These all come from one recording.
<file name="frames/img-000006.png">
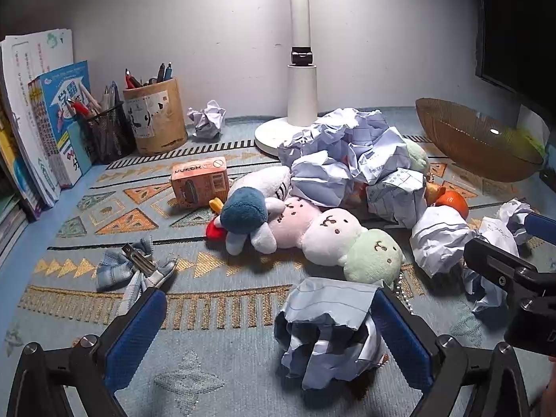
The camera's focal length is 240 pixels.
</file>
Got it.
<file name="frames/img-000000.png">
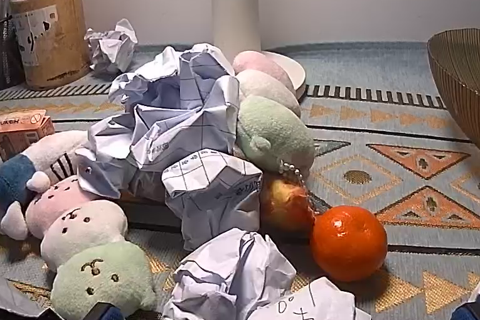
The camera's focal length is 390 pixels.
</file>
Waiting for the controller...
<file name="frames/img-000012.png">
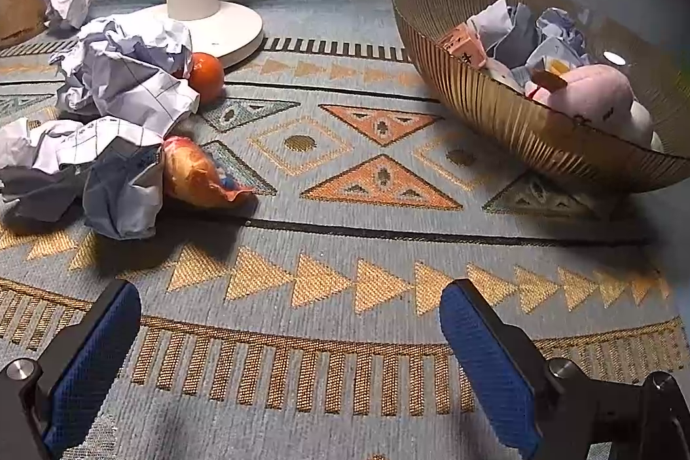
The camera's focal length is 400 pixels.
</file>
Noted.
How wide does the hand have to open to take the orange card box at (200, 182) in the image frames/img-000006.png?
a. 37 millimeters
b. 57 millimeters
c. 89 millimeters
b
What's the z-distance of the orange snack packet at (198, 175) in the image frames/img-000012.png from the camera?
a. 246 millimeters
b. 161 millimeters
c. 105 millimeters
b
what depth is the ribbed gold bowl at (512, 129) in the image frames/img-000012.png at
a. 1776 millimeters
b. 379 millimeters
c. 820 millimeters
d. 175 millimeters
d
